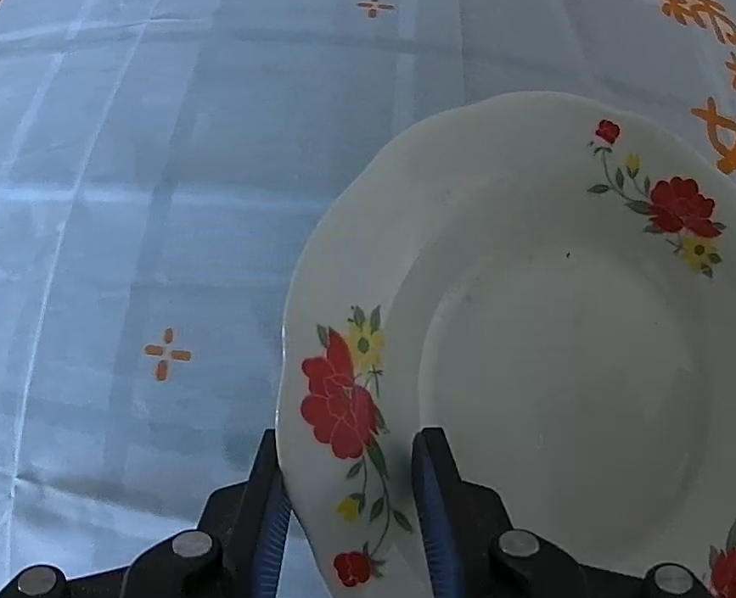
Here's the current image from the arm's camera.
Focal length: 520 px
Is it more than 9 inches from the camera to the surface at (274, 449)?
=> No.
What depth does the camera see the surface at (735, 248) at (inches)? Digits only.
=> 5.7
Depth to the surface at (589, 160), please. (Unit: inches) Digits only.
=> 5.8
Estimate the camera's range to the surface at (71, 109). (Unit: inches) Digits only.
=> 9.5
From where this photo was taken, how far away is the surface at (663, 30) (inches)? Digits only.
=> 11.1
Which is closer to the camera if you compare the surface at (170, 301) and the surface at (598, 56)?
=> surface at (170, 301)
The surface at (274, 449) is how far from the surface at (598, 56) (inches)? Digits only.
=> 11.3
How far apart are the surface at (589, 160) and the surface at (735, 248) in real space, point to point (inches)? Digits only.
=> 2.4
